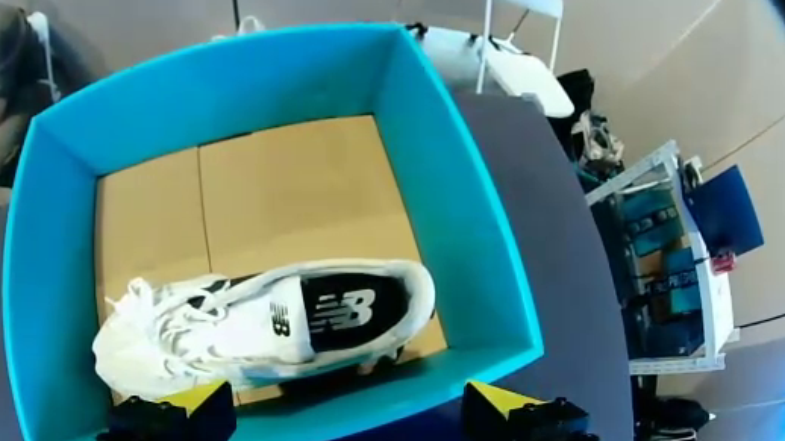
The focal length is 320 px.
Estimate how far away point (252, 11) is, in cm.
102.0
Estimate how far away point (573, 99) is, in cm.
107.4
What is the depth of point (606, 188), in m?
0.974
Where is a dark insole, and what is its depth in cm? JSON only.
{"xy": [352, 306], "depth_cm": 25.8}
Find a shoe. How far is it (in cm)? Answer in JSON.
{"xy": [302, 320], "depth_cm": 18.7}
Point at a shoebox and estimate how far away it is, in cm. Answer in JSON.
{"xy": [231, 90], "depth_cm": 25.7}
